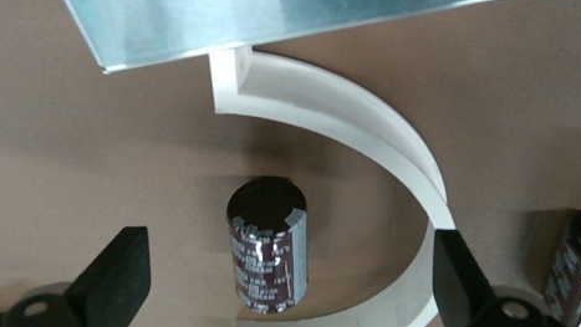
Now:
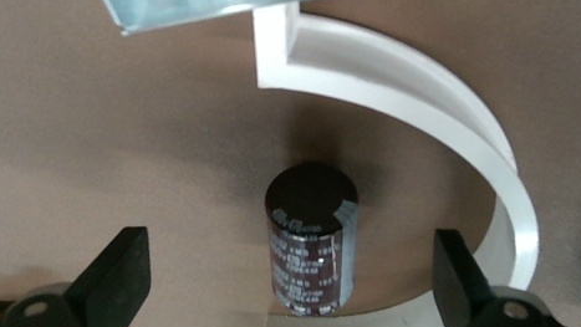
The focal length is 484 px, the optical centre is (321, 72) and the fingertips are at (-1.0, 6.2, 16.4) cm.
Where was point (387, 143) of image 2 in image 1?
[331, 159]
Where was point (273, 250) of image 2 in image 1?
[234, 254]
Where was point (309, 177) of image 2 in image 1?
[264, 189]
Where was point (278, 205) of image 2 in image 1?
[237, 213]
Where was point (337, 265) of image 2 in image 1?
[289, 265]
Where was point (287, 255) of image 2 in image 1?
[245, 257]
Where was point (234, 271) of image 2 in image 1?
[204, 278]
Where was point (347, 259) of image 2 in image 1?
[298, 260]
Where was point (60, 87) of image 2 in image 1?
[49, 114]
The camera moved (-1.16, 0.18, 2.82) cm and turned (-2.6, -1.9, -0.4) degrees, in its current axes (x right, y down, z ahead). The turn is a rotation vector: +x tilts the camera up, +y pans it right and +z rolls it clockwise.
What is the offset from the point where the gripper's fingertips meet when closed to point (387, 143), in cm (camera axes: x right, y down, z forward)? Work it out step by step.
In image 1: (331, 159)
Lens distortion: small
With the camera's turn undone = (331, 159) rotated by (2.6, 1.9, 0.4) degrees = (346, 137)
Disparity in x = 346 - 387 = -41 px
Pixels from centre = 346 - 321 = 25 px
Depth = (focal length · move right - pixels from centre · move ahead) / disparity = (484 · (-1.16) - 25 · 2.82) / (-41) = (-561.44 - 70.5) / (-41) = -631.94 / (-41) = 15.4 cm
Right of the camera = (x - centre x) · depth / focal length = (387 - 321) · 15.4 / 484 = 2.1 cm
Down from the camera = (y - centre y) · depth / focal length = (143 - 72) · 15.4 / 484 = 2.3 cm
Offset = (right, down, depth) - fingertips = (2.1, 2.3, 15.4) - (-1.0, 6.2, 16.4) = (3.1, -3.9, -1.0) cm
Would closing now pinch that exact spot? no
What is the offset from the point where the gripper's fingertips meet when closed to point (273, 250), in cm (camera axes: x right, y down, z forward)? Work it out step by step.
In image 1: (234, 254)
Lens distortion: small
With the camera's turn undone = (234, 254) rotated by (2.6, 1.9, 0.4) degrees = (251, 228)
Disparity in x = 251 - 273 = -22 px
Pixels from centre = 251 - 321 = -70 px
Depth = (focal length · move right - pixels from centre · move ahead) / disparity = (484 · (-1.16) - (-70) · 2.82) / (-22) = (-561.44 - (-197.4)) / (-22) = -364.04 / (-22) = 16.5 cm
Right of the camera = (x - centre x) · depth / focal length = (273 - 321) · 16.5 / 484 = -1.6 cm
Down from the camera = (y - centre y) · depth / focal length = (250 - 72) · 16.5 / 484 = 6.1 cm
Offset = (right, down, depth) - fingertips = (-1.6, 6.1, 16.5) - (-1.0, 6.2, 16.4) = (-0.6, -0.1, 0.1) cm
Would closing now pinch that exact spot? yes
